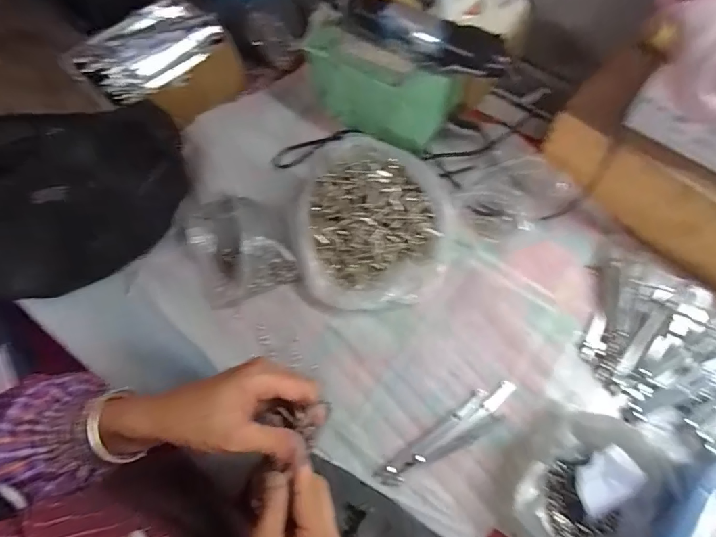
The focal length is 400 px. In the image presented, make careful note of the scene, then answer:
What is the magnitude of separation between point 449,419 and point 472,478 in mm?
55

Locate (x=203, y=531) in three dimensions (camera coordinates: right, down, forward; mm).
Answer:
(-146, 254, 409)

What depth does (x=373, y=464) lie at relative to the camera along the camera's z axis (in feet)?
1.216

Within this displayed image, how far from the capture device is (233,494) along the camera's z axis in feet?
1.267

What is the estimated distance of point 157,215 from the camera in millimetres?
452

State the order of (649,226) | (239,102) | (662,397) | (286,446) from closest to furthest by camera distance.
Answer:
(286,446) < (662,397) < (649,226) < (239,102)

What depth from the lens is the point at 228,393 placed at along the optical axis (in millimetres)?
299

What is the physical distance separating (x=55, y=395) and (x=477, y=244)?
0.397 metres

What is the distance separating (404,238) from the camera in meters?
0.435

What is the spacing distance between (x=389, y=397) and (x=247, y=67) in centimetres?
47.5

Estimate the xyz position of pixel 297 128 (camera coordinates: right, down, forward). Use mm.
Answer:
(-74, -178, 522)

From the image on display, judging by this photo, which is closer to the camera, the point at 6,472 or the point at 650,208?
the point at 6,472

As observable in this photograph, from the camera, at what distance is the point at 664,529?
274 millimetres

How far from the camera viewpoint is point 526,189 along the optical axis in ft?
1.412

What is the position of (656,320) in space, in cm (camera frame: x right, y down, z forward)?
(29.9, 5.2, 36.7)

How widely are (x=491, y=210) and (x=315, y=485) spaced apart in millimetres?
329

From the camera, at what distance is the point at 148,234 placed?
457 millimetres

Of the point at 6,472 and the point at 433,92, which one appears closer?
the point at 6,472

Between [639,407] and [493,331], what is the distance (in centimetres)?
15.4

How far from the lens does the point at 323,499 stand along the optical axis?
12.51 inches

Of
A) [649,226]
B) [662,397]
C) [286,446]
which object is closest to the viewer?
[286,446]

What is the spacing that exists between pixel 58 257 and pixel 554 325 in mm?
504
